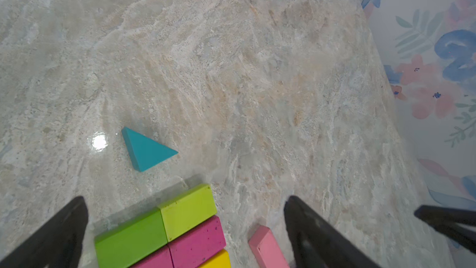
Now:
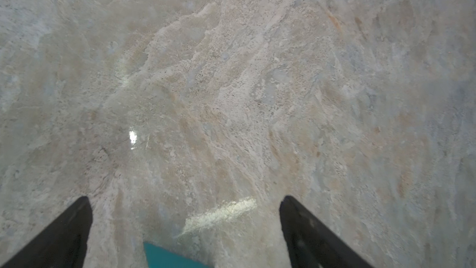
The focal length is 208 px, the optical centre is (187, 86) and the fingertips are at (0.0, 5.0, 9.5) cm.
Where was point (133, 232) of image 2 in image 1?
[115, 124]
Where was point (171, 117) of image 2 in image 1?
[139, 59]
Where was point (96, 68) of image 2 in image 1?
[89, 24]
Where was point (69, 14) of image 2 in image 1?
out of view
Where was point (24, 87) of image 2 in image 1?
[41, 30]
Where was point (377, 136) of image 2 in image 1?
[281, 86]
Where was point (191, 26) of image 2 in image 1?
[153, 4]
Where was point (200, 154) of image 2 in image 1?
[159, 83]
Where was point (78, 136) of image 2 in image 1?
[77, 64]
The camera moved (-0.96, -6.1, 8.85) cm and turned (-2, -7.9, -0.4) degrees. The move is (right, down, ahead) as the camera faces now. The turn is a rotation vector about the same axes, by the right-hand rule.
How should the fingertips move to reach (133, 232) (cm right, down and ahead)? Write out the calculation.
In image 1: (115, 124)
Lens distortion: small
Corrected for the turn = (115, 124) rotated by (2, 7.9, 0.4) degrees = (146, 115)
Disparity in y = 115 − 232 = -117 px
Pixels from centre = 115 − 86 = 29 px
Depth = (focal length × move down − pixels from centre × move ahead) ÷ disparity = (208 × (-6.1) − 29 × 8.85) ÷ (-117) = (-1268.8 − 256.65) ÷ (-117) = -1525.45 ÷ (-117) = 13.0 cm
Right of the camera ≈ -3.4 cm
Down from the camera ≈ 8.5 cm
Offset = (right, down, depth) − fingertips = (-3.4, 8.5, 13.0) − (0.0, 5.0, 9.5) = (-3.4, 3.5, 3.5) cm
Between the fingers? no
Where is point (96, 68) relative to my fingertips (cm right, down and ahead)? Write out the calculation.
In image 1: (89, 24)
Lens distortion: small, but non-square pixels can throw off triangulation
Depth ≈ 15.1 cm
Right of the camera = (x − centre x) × depth ÷ focal length = (96 − 187) × 15.1 ÷ 208 = -6.6 cm
Down from the camera = (y − centre y) × depth ÷ focal length = (68 − 86) × 15.1 ÷ 208 = -1.3 cm
Offset = (right, down, depth) − fingertips = (-6.6, -1.3, 15.1) − (0.0, 5.0, 9.5) = (-6.6, -6.3, 5.6) cm
Between the fingers? no
